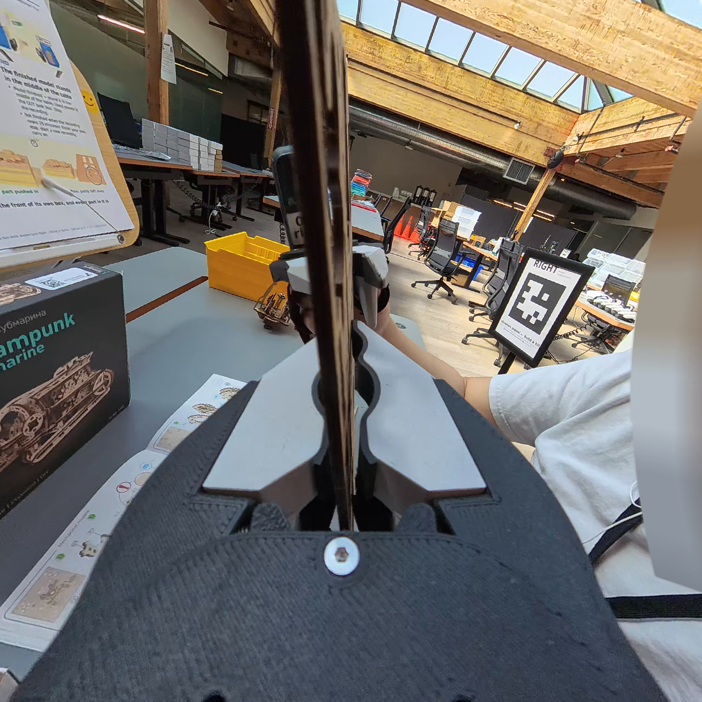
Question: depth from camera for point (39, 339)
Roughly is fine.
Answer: Looks like 22 centimetres.

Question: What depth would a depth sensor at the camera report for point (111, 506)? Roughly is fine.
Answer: 25 centimetres or so.

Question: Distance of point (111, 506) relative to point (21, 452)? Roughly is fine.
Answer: My estimate is 8 centimetres.

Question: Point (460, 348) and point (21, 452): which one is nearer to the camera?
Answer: Point (21, 452) is closer.

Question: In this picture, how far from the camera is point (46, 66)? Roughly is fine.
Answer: About 35 centimetres from the camera.

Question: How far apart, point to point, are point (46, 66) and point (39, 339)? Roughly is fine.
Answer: Roughly 37 centimetres.

